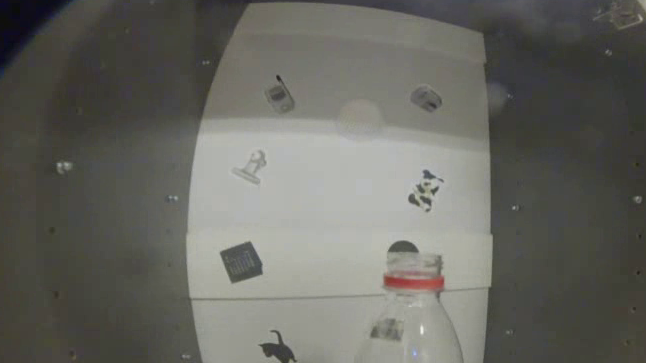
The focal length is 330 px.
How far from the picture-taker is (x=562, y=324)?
209 millimetres

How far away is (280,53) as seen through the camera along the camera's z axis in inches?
15.52

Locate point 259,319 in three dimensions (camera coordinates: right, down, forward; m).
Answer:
(-0.079, 0.165, 0.321)

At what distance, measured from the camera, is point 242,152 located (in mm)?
359

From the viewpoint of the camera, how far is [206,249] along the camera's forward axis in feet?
1.08

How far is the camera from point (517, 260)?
302 mm

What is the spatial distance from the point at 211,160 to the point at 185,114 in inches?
2.87

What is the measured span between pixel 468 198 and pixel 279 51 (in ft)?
1.09

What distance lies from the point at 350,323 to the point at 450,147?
0.28 meters

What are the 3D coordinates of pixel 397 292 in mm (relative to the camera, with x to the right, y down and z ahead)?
(35, 60, 141)

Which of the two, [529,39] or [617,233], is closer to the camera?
[617,233]

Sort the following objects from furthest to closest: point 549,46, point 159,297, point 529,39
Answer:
point 529,39 > point 549,46 > point 159,297

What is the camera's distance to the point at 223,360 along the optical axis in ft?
1.00

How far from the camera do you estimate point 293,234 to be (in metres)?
0.34

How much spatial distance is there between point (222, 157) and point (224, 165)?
0.036 feet

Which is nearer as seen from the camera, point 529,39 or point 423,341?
point 423,341

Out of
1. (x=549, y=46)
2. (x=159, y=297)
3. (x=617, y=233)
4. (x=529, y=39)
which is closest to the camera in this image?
(x=617, y=233)

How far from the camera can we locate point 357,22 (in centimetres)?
42.0

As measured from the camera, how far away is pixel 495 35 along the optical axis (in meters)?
0.40

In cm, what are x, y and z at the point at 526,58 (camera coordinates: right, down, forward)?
(22.9, -19.5, 31.8)

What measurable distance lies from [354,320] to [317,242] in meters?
0.11

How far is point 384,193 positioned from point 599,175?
23.2 centimetres

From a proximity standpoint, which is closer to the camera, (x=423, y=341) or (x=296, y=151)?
(x=423, y=341)
